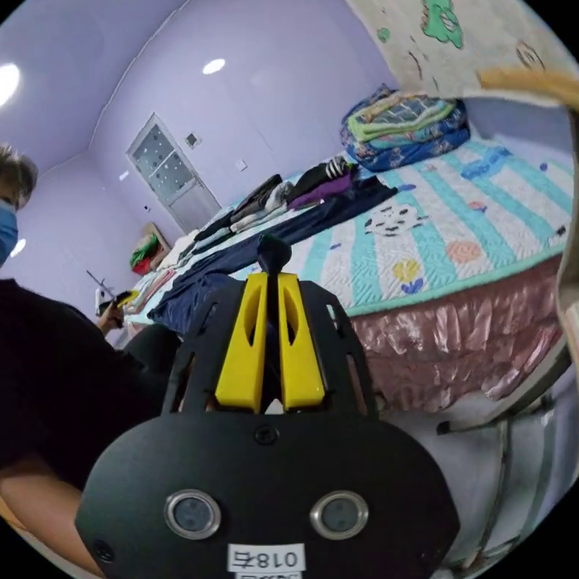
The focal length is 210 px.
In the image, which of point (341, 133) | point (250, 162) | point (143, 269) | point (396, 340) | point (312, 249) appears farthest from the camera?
point (143, 269)

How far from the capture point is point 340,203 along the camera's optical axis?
0.675m

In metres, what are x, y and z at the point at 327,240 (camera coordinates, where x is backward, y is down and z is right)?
(-0.596, -0.140, 0.111)

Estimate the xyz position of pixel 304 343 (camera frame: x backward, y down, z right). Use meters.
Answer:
(-0.079, 0.021, 0.006)

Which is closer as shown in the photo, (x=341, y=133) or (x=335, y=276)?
(x=335, y=276)

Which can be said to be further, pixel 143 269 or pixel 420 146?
pixel 143 269

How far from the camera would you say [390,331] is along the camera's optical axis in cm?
38.6

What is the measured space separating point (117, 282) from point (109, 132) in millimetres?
2070

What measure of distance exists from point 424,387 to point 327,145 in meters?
1.751

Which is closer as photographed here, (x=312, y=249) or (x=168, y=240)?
(x=312, y=249)

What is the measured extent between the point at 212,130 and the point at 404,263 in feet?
6.710

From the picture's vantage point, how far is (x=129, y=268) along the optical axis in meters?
2.414

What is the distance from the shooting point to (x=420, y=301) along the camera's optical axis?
1.095 ft

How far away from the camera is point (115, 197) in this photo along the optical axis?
2246 mm

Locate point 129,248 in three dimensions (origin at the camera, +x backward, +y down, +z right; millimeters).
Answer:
(-2444, -579, -2329)

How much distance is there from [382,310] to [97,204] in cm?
355.3

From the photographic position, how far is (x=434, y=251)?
34.9cm

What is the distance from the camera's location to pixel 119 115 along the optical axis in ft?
4.465

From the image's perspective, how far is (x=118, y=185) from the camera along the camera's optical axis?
212.6cm

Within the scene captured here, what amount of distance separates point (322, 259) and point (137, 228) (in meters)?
3.246

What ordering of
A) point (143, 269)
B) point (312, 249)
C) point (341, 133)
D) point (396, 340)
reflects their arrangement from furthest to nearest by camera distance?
point (143, 269)
point (341, 133)
point (312, 249)
point (396, 340)

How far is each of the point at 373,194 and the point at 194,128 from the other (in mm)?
1911

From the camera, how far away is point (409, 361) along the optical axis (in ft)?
1.426
